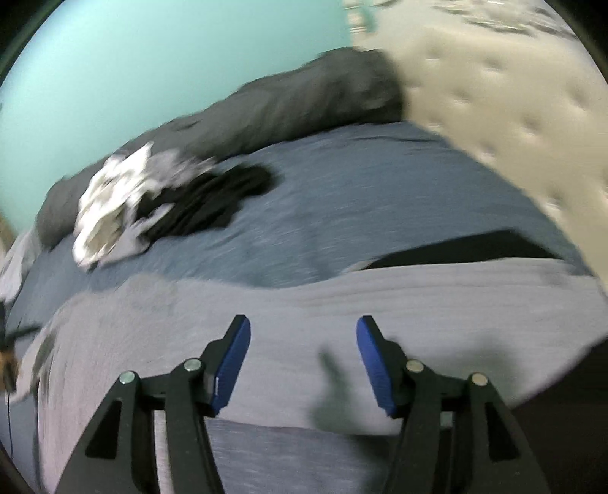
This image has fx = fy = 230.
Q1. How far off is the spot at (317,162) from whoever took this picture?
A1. approximately 21.0 inches

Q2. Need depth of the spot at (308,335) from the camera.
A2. approximately 8.3 inches

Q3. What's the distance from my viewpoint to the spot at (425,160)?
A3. approximately 16.8 inches

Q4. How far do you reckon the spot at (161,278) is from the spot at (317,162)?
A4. approximately 16.9 inches

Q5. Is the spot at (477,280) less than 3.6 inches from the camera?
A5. no

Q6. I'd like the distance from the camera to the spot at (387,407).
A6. approximately 2.5 inches

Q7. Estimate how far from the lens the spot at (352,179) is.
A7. approximately 17.7 inches

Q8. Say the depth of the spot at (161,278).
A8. approximately 14.1 inches

